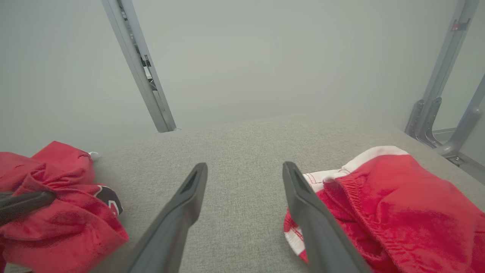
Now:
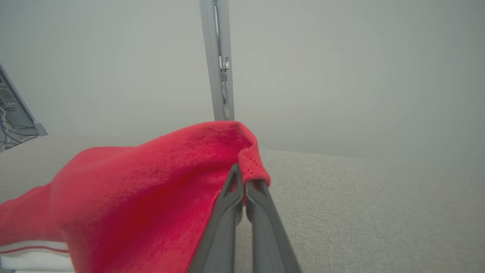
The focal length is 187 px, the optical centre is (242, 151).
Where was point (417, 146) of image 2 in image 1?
[330, 101]
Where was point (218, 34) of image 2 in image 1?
[131, 35]
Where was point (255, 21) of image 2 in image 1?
[163, 17]
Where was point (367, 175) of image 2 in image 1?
[276, 123]
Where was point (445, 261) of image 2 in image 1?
[327, 159]
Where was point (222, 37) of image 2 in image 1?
[136, 37]
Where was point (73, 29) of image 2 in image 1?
out of view
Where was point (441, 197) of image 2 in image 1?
[331, 123]
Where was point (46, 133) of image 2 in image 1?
out of view
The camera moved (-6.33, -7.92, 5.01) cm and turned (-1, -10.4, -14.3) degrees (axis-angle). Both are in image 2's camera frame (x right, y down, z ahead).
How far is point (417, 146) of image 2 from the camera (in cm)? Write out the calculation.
In image 1: (330, 101)
Lens distortion: too large to triangulate
Depth by eye ≈ 56.2 cm
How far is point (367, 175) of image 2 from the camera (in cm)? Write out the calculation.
In image 1: (276, 123)
Lens distortion: small
Without the rotation = (276, 123) rotated by (1, 10.4, 14.3) degrees = (319, 132)
Shift in x = 319 − 367 = -48 px
Pixels from centre = 319 − 242 = 77 px
Depth = (focal length × move right − pixels from centre × move ahead) / shift = (187 × (-6.33) − 77 × 5.01) / (-48) = (-1183.71 − 385.77) / (-48) = -1569.48 / (-48) = 32.7 cm
